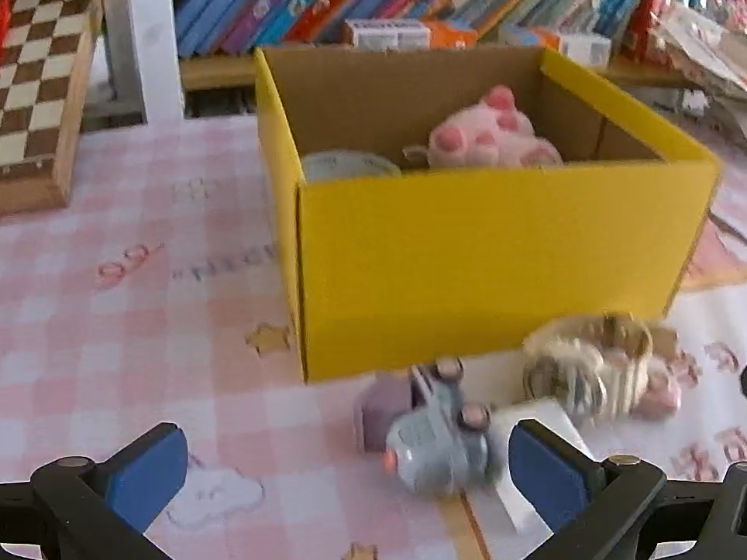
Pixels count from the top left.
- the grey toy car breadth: 41 mm
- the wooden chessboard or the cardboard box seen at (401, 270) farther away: the wooden chessboard
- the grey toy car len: 60 mm
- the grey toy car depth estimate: 230 mm
